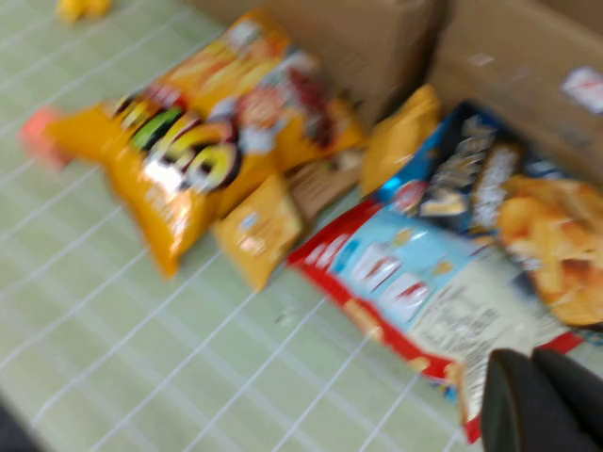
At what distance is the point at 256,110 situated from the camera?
49.1 cm

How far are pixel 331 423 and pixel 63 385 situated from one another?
0.205 m

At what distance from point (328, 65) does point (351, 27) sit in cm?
5.8

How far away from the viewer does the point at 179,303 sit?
0.472 meters

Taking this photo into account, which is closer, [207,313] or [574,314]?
[574,314]

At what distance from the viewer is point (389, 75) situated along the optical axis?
0.530 m

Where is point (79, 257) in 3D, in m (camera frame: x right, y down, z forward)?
(-0.185, 0.015, 0.483)

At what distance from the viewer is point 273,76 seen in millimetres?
511

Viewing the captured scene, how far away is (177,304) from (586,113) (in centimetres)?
36.1

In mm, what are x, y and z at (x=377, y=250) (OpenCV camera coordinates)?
(62, 9, 457)

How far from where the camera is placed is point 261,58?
20.54 inches

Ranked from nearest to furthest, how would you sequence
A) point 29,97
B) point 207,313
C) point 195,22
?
point 207,313
point 29,97
point 195,22

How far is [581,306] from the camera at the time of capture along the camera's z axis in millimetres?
417

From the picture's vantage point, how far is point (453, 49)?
50.0 cm

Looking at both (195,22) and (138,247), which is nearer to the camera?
(138,247)

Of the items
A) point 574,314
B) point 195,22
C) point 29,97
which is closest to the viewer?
point 574,314

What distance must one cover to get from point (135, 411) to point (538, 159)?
38.7cm

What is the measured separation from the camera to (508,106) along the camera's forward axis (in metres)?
0.504

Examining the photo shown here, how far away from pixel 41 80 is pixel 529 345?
1.640 feet

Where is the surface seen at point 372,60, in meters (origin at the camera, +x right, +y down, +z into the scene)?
(0.068, -0.166, 0.532)

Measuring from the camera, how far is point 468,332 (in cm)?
41.7

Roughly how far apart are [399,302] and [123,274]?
22.9 centimetres
